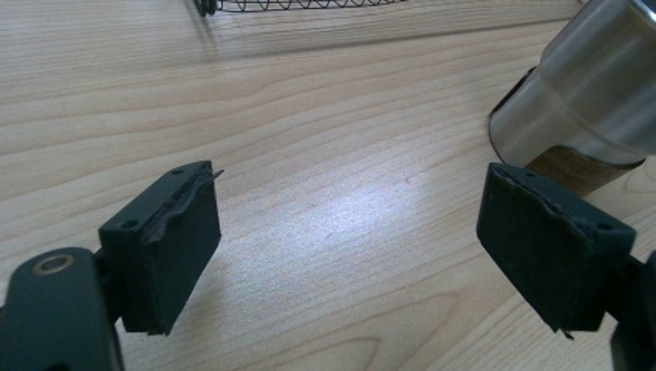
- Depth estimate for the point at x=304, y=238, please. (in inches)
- 5.2 in.
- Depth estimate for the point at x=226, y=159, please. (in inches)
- 5.6 in.
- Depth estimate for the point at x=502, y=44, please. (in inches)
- 9.8 in.
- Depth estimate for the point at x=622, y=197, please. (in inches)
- 7.5 in.
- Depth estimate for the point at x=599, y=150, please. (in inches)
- 5.7 in.
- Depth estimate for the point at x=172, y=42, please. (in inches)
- 6.7 in.
